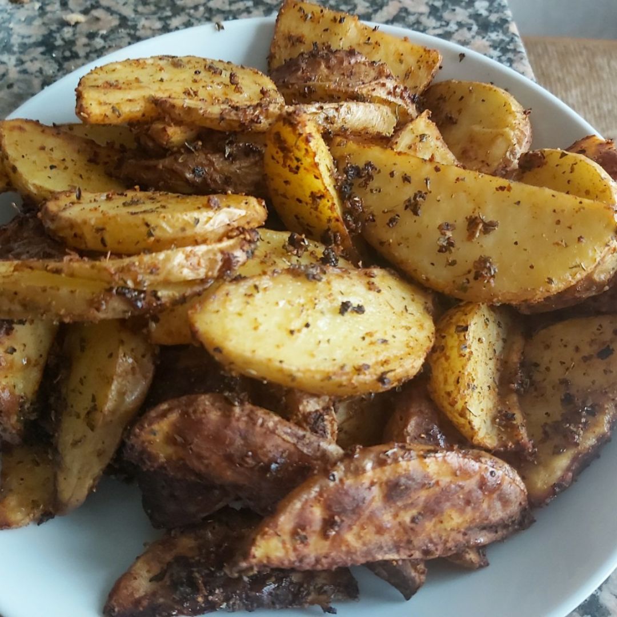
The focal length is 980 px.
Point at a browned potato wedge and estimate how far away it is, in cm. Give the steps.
Location: (393, 508)
Edge pixels: (232, 564), (524, 485)
Apparent size = √((524 − 232)² + (564 − 485)²) = 302 px
Physical size ≈ 8.2 cm
Depth = focal length × physical size / apparent size = 980 × 8.2 / 302 = 26.6 cm
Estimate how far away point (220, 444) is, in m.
0.271
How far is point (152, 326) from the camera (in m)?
0.284
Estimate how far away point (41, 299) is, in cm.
27.2
